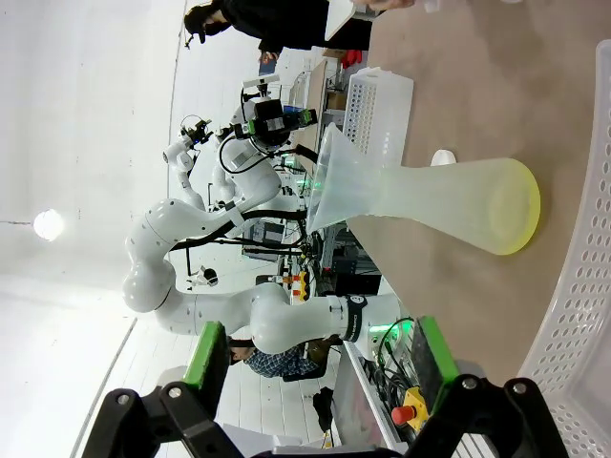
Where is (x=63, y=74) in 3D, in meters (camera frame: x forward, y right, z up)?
(3.477, -3.327, 2.167)

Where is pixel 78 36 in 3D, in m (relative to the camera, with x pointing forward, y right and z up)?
(3.335, -3.082, 2.654)

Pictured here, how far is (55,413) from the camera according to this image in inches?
80.05

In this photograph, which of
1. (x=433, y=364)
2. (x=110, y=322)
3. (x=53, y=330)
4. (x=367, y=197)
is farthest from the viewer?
(x=110, y=322)

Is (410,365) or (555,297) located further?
(410,365)

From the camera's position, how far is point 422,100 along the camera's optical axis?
1.810 ft

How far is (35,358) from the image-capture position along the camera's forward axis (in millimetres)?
2460

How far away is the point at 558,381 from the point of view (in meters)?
0.21

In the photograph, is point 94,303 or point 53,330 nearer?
point 53,330

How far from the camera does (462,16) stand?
41.0 centimetres

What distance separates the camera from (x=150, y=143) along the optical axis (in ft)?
13.55

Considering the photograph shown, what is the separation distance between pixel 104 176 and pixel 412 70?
4670mm

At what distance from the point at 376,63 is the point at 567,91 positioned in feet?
2.04

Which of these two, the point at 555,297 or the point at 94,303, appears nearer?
the point at 555,297

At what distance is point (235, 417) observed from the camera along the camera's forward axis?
2.43 m

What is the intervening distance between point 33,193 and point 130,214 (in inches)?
65.24

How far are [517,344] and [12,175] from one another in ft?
17.97

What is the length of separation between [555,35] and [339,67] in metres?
4.57

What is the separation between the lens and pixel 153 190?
171.73 inches

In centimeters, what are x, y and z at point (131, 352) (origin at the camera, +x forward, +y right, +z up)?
(316.0, -186.4, -124.8)

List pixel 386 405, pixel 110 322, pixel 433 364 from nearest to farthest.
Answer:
pixel 433 364 → pixel 386 405 → pixel 110 322

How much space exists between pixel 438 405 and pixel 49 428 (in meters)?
3.14

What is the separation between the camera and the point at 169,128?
4.12m
